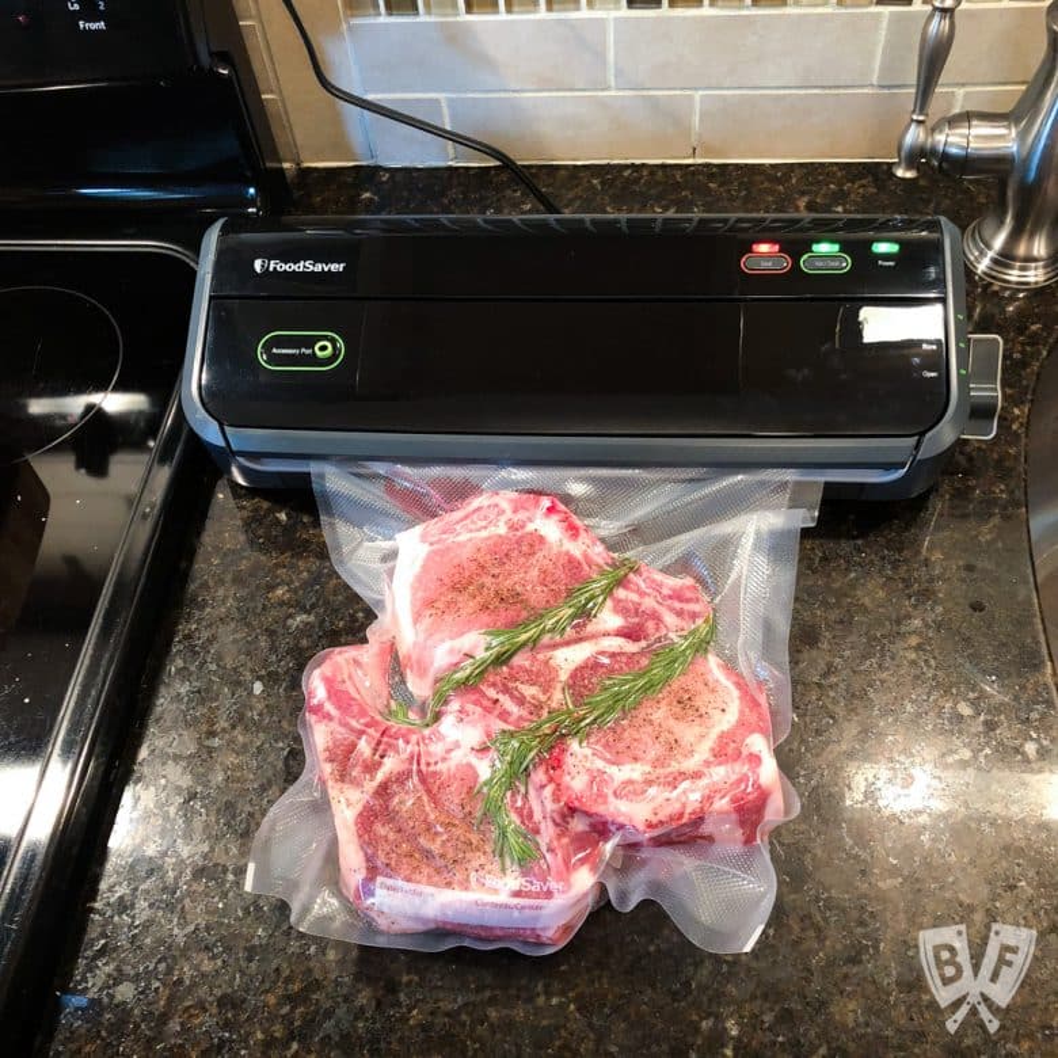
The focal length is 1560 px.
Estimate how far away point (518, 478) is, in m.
0.863
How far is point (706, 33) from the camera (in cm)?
97.6
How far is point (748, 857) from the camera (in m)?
0.769
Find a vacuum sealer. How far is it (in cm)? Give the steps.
Pixel: (589, 345)
Edge pixels: (189, 338), (996, 351)
Apparent size = √((996 − 189)² + (351 − 338)²) = 807 px
Actual size ≈ 43.9 cm
Depth = focal length × actual size / apparent size = 1560 × 43.9 / 807 = 84.9 cm
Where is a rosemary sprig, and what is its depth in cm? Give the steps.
Pixel: (578, 729)
Edge pixels: (478, 821), (711, 615)
Apparent size = √((711 − 478)² + (821 − 615)²) = 311 px
Actual size ≈ 15.4 cm
Depth = focal length × actual size / apparent size = 1560 × 15.4 / 311 = 77.2 cm
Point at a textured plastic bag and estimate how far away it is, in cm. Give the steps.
Pixel: (630, 874)
Edge pixels: (349, 939), (752, 475)
Apparent size = √((752 − 349)² + (939 − 475)²) = 615 px
Actual size ≈ 32.5 cm
Depth = focal length × actual size / apparent size = 1560 × 32.5 / 615 = 82.4 cm
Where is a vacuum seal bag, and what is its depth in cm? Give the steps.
Pixel: (544, 707)
Edge pixels: (288, 902), (817, 491)
Apparent size = √((817 − 288)² + (902 − 491)²) = 670 px
Actual size ≈ 33.9 cm
Depth = focal length × actual size / apparent size = 1560 × 33.9 / 670 = 78.9 cm
